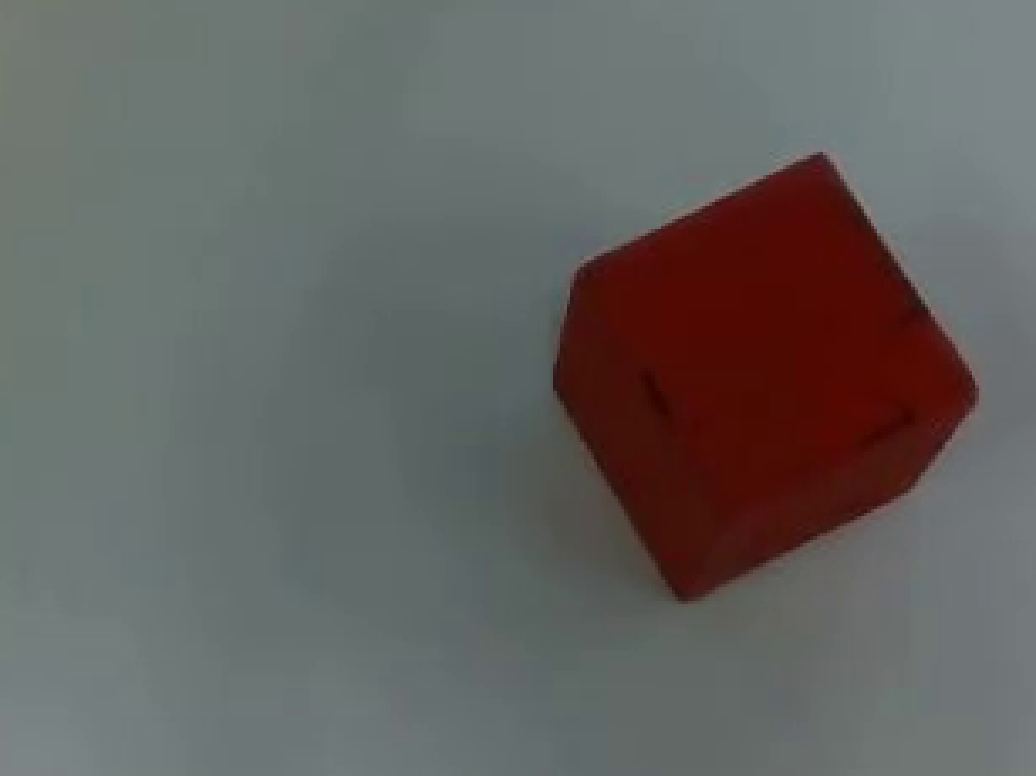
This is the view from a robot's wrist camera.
What would you say the width of the block is? Reply in plain English.
Answer:
Something like 6.7 centimeters.
camera to the block distance pls
Reply in plain English.
Answer:
It's about 33.7 centimeters away.
